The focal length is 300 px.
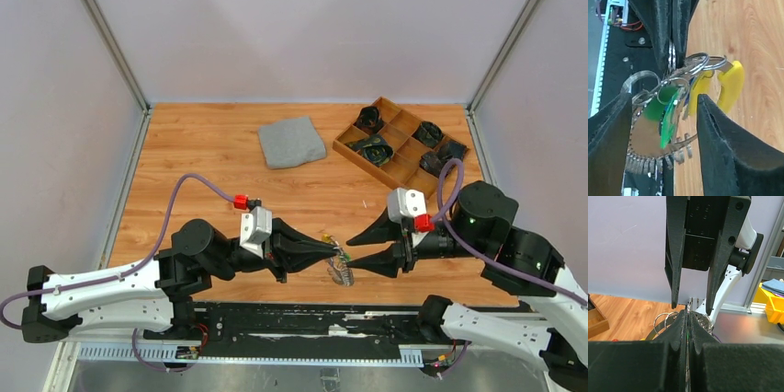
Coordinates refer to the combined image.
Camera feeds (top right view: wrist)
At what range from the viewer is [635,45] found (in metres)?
0.591

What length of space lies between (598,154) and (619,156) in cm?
3.3

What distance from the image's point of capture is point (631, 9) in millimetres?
622

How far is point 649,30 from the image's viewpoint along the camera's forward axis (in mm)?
172

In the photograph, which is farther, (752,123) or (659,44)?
(752,123)

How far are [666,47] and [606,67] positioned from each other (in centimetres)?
44.9

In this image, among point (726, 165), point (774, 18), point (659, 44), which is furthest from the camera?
point (774, 18)

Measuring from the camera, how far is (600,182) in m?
0.091

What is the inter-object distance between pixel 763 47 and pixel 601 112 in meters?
0.545

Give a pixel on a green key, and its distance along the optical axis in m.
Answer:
(666, 131), 0.169 m

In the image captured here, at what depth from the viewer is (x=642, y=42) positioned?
1.947ft

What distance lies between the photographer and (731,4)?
654 millimetres

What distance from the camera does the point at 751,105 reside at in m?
0.560

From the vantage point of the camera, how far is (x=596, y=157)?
0.084 metres

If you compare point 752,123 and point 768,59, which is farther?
point 768,59

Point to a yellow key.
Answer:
(729, 85)

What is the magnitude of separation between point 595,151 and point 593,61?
1.724ft

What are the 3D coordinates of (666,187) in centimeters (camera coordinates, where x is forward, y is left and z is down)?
(49.7, 3.1, 14.1)

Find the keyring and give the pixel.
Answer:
(654, 161)

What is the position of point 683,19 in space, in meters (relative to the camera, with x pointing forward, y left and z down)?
(0.146, 0.001, -0.039)
